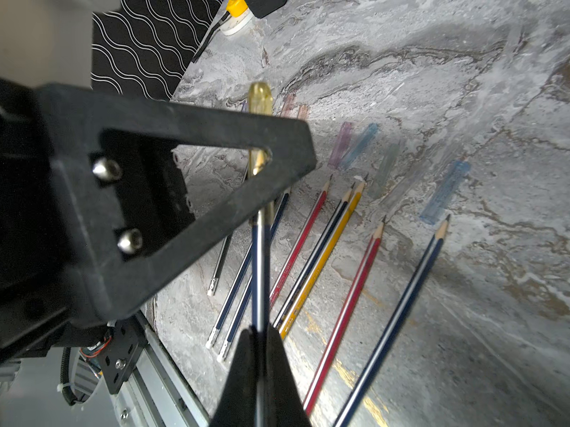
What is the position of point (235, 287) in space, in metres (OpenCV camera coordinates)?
(-0.053, 0.072, 0.249)

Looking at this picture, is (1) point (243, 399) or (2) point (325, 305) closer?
(1) point (243, 399)

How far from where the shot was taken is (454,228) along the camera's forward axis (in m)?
0.176

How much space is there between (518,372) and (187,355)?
0.265 meters

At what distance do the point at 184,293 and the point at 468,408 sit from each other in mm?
272

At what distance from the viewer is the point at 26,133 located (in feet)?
0.192

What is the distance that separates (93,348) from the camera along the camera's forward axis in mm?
309

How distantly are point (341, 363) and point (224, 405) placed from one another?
0.470ft

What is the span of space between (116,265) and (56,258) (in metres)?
0.017

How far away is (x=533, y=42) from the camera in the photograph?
194mm

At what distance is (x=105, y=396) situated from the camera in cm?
29.2

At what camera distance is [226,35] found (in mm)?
513

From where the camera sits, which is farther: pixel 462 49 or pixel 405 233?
pixel 462 49

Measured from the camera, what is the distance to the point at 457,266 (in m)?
0.167

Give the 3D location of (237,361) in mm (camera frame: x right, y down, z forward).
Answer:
(-15, 44, 76)

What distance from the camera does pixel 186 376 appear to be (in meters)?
0.246
